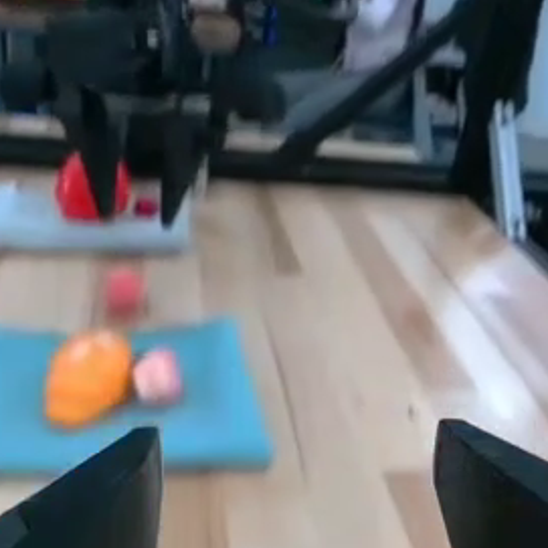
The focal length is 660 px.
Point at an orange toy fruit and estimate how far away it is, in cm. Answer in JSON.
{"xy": [87, 385], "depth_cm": 34.5}
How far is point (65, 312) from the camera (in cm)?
45.8
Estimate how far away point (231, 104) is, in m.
0.392
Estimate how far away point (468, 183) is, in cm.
75.6
